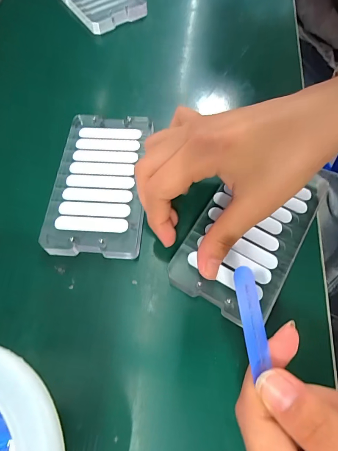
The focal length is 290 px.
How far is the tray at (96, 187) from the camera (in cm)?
22.9
